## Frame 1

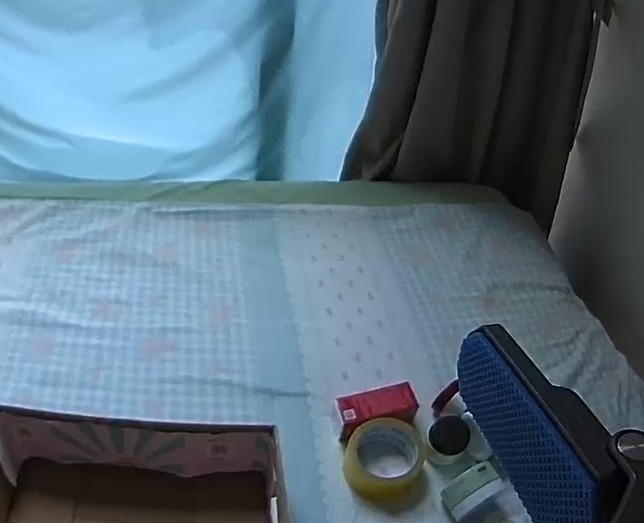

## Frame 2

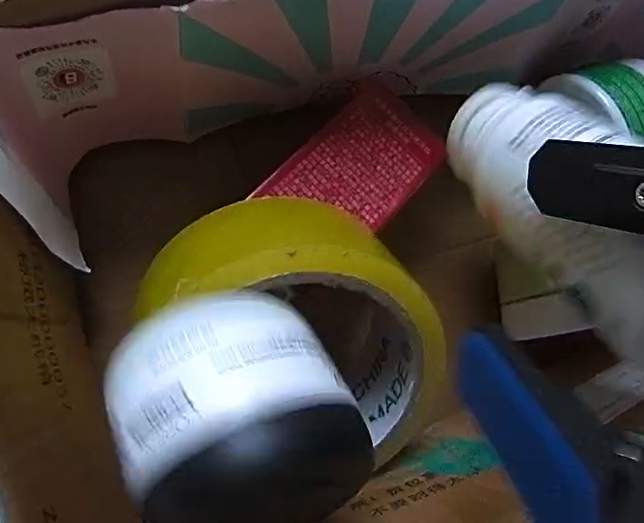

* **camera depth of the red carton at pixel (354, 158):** 19.8 cm
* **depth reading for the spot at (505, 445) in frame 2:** 10.0 cm
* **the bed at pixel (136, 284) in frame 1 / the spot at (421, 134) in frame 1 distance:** 62.6 cm
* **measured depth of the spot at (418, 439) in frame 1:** 65.7 cm
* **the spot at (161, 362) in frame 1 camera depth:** 73.6 cm
